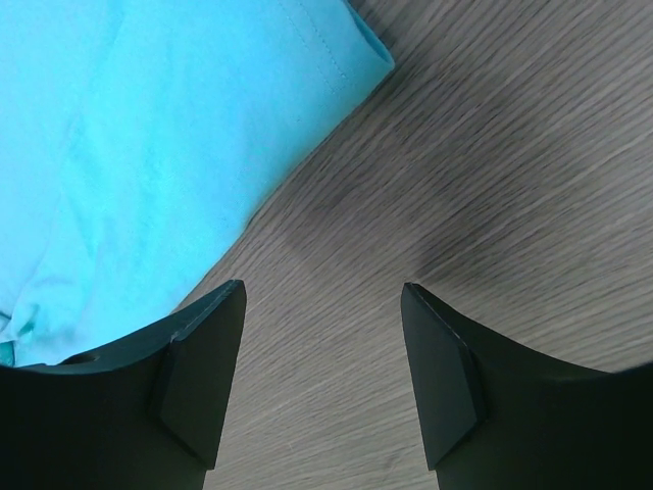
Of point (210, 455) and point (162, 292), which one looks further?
point (162, 292)

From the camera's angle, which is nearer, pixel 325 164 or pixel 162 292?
pixel 325 164

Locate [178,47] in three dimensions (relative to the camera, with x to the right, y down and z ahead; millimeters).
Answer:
(-63, -83, 167)

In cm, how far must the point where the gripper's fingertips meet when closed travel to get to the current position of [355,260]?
2.5

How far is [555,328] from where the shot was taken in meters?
0.139

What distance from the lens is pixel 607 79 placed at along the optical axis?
4.20 inches

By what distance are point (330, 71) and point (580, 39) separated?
0.076 meters

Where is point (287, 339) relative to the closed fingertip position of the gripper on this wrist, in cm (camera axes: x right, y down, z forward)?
(-1.8, 3.1, 5.6)

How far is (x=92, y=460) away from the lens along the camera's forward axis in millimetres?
61

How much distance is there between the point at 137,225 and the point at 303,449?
16.3cm

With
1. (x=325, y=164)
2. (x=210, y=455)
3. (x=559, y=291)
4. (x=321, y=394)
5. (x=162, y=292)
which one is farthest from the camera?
(x=162, y=292)

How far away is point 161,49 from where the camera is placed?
0.563 feet

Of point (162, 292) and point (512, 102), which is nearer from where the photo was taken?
point (512, 102)

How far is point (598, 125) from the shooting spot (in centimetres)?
11.1

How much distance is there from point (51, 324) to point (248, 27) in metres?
0.298

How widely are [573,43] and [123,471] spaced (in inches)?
5.69

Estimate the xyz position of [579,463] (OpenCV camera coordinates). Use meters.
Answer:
(0.032, 0.028, 0.051)

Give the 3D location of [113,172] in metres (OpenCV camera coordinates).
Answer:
(-0.118, -0.040, 0.219)

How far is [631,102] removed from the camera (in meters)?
0.106

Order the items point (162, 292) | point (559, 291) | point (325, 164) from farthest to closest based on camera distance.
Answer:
point (162, 292) → point (325, 164) → point (559, 291)

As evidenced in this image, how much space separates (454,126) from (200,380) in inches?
4.22

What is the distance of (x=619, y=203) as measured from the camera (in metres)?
0.116

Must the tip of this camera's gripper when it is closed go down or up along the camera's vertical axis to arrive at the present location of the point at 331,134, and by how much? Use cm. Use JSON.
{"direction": "up", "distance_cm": 5.9}

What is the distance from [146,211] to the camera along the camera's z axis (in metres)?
0.217

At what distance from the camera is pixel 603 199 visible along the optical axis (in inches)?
4.63

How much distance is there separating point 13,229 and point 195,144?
8.49 inches

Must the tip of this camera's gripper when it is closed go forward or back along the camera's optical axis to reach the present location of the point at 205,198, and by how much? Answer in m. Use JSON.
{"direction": "forward", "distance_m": 0.044}
